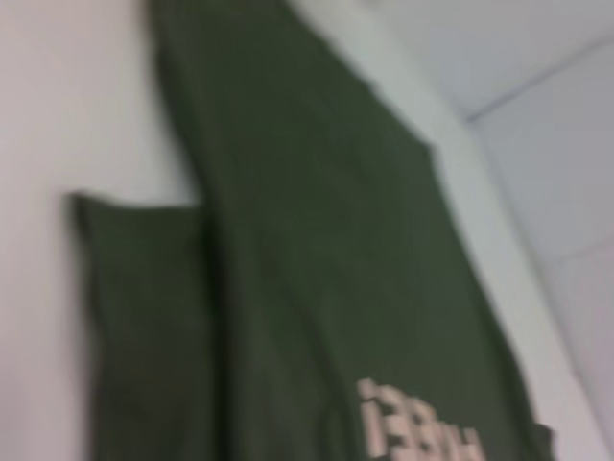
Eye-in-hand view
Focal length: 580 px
[request] Work out how far the point at (x=503, y=313) is from the camera's viewpoint. Answer in a sentence.
[reply] The camera's distance to the point at (x=503, y=313) comes out to 0.782 metres.
[request] Of the point at (x=453, y=297) and the point at (x=172, y=354), which lies nearer to the camera? Answer in a sentence.
[reply] Of the point at (x=453, y=297) and the point at (x=172, y=354), nearest the camera position is the point at (x=172, y=354).
[request] Let me know whether the point at (x=486, y=185) is farther from the camera than 0.44 metres.
[reply] yes
[request] I'd like the distance from the camera to the point at (x=56, y=28). Answer in a sentence.
[reply] From the viewpoint of this photo, the point at (x=56, y=28) is 0.324 metres away.
[request] Estimate how far from the lens the point at (x=184, y=197) is. Answer in a sentence.
[reply] The point at (x=184, y=197) is at a depth of 0.334 metres.
[request] how far is it the point at (x=453, y=297) to the point at (x=56, y=28)
Answer in a sentence.
[reply] The actual distance between the point at (x=453, y=297) and the point at (x=56, y=28) is close to 0.473 metres.
[request] Compute the depth of the point at (x=306, y=317) in camera coordinates. Answer in a sentence.
[reply] Along the camera's viewing axis, the point at (x=306, y=317) is 0.367 metres out.
[request] What's the straight distance from the point at (x=503, y=313) over to the point at (x=172, y=354)? Answer in a sentence.
[reply] As the crow flies, the point at (x=503, y=313) to the point at (x=172, y=354) is 0.619 metres.
